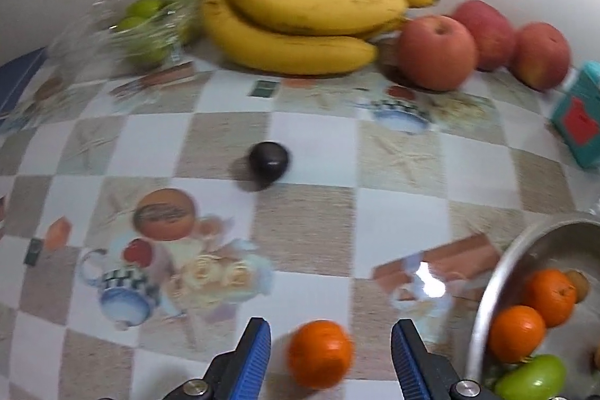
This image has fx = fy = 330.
The span of the dark plum at (269, 162) from edge to edge is 3 cm.
Measured across, the loose orange at (321, 355) comes to 4 cm.
From the viewpoint of this photo, the bowl at (497, 286) is 17 cm away.
